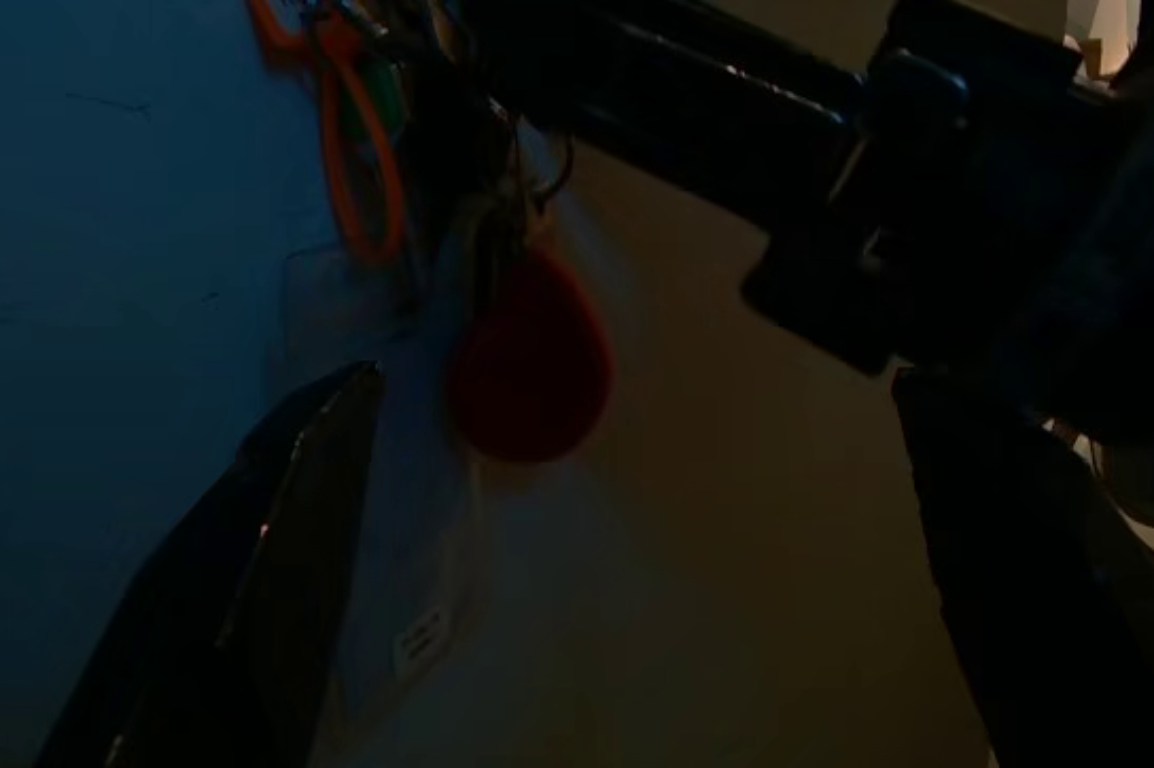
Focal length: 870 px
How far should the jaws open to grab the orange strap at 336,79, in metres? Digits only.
0.012

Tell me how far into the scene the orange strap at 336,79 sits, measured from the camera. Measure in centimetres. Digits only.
15.6

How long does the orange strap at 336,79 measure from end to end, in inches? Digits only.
1.8

